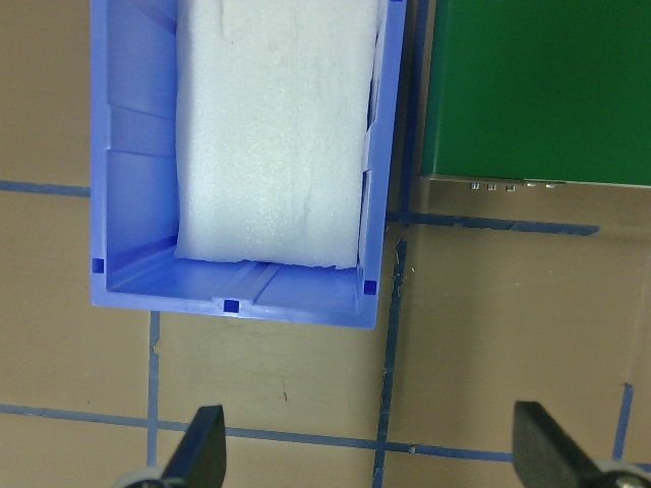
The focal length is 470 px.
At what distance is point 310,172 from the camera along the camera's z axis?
417 millimetres

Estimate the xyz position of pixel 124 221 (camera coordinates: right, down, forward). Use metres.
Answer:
(-0.150, -0.018, 0.348)

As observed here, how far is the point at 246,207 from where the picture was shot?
42.4 cm

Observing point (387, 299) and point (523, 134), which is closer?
point (523, 134)

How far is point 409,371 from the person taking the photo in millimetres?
474

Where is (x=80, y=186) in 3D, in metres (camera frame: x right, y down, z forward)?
(-0.242, -0.058, 0.461)

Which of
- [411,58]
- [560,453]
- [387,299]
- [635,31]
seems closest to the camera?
[560,453]

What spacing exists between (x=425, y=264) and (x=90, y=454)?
409mm

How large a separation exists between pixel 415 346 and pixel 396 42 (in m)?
0.29

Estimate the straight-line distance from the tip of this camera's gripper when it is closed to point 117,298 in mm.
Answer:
234

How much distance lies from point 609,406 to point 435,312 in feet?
0.66

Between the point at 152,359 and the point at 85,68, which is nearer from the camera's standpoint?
the point at 85,68

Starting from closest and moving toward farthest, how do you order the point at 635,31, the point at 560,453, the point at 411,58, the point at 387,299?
the point at 560,453, the point at 635,31, the point at 411,58, the point at 387,299

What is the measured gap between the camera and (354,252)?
426 millimetres

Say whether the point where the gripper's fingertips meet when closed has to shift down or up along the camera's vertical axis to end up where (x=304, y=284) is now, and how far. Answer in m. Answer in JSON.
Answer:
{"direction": "up", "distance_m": 0.026}

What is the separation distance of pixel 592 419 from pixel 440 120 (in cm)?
34.2

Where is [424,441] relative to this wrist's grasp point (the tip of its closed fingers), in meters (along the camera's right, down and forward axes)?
(0.087, 0.144, 0.324)

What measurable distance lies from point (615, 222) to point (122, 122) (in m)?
0.43

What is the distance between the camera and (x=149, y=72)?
369mm

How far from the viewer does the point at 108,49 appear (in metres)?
0.31

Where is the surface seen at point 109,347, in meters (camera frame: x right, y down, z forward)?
(-0.225, 0.104, 0.485)

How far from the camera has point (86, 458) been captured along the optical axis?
1.659ft

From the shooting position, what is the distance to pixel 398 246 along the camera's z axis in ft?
1.50

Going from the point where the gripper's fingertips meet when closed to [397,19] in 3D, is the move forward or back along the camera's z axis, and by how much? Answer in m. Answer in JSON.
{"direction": "forward", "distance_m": 0.135}

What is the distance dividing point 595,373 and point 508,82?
0.986 feet

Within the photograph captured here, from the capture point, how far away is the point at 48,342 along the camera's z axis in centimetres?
48.7

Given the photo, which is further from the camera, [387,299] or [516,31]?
[387,299]
